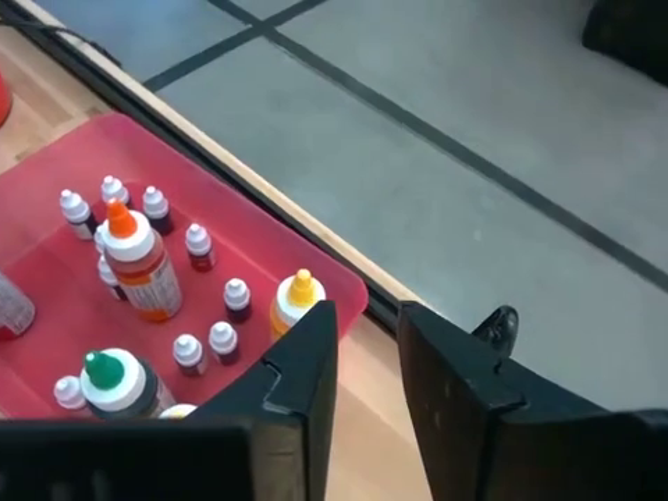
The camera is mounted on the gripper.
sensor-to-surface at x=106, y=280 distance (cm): 31.5
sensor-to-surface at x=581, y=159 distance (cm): 176.8
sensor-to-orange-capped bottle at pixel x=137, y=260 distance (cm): 26.6
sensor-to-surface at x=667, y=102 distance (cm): 202.6
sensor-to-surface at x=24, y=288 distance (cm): 33.5
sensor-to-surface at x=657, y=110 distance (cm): 199.0
